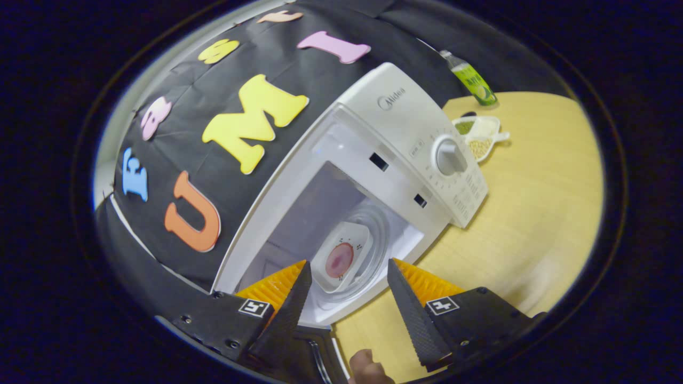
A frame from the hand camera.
The camera sees point [341, 88] at a depth of 44.5 cm.
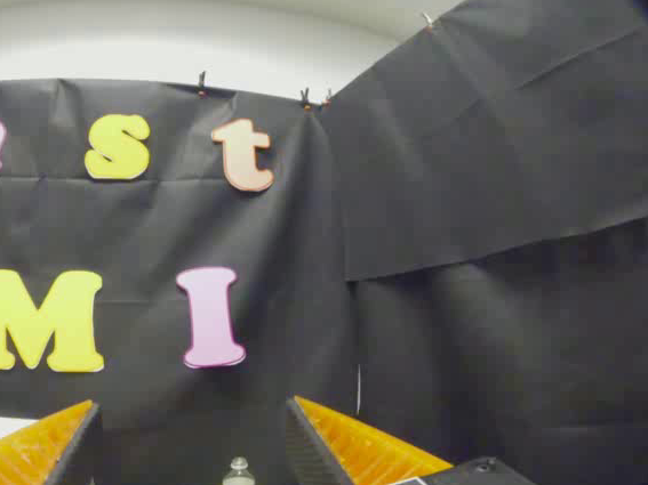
The camera sees point [226, 459] at a depth of 87.4 cm.
